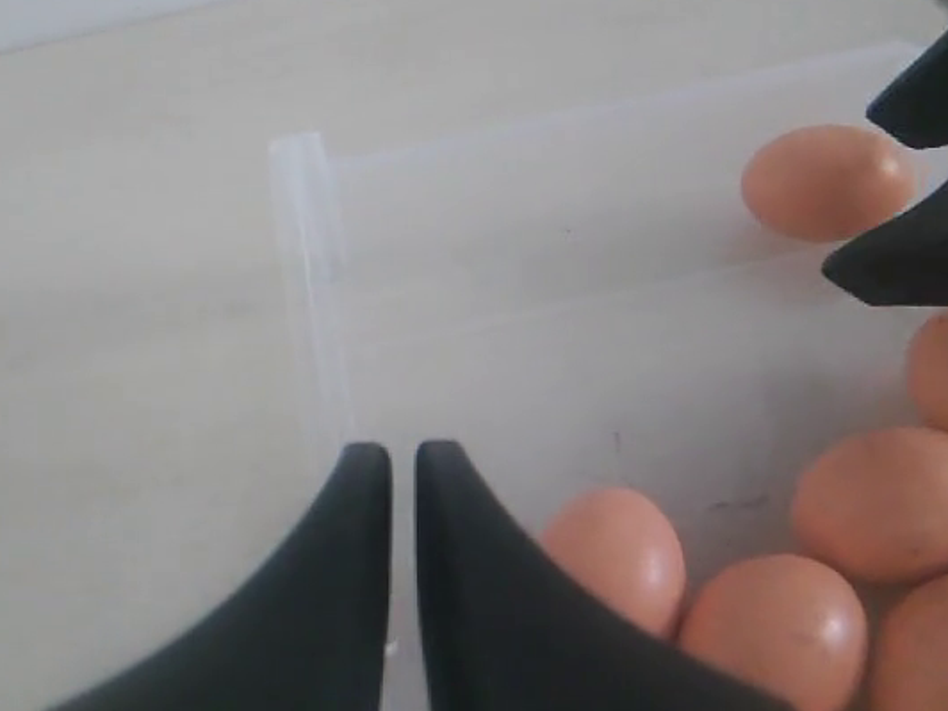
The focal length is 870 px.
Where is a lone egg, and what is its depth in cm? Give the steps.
Pixel: (827, 182)
Edges: (828, 125), (828, 241)
Size in pixels = 241 - 125 = 116 px
True size ≈ 4.3 cm
Distance from the camera = focal length * true size / size in pixels = 870 * 4.3 / 116 = 32.2 cm
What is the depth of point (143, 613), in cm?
29.7
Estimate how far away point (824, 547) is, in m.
0.242
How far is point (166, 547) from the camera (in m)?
0.310
